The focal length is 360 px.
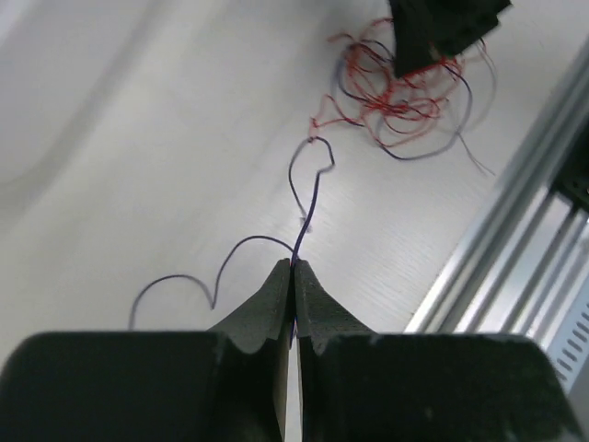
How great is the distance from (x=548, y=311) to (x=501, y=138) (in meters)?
0.18

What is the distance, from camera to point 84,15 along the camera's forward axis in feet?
1.16

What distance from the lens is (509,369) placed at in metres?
0.03

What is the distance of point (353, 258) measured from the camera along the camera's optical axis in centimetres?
34.6

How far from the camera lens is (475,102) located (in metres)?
0.37

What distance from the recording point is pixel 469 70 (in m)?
0.38

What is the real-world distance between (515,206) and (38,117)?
0.48 m

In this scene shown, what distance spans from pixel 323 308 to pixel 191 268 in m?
0.26

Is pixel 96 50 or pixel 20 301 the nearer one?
pixel 20 301

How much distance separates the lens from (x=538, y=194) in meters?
0.37

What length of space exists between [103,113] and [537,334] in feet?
1.56

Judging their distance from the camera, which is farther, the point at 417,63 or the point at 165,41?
the point at 165,41

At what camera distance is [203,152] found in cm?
34.8

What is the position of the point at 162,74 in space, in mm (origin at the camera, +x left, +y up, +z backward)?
(123, 155, -355)

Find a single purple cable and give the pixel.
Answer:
[314, 198]

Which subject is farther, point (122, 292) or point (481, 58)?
point (481, 58)

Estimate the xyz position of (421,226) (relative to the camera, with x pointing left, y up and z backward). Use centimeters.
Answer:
(-13.3, 0.4, -35.5)

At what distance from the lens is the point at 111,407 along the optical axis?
0.097 feet
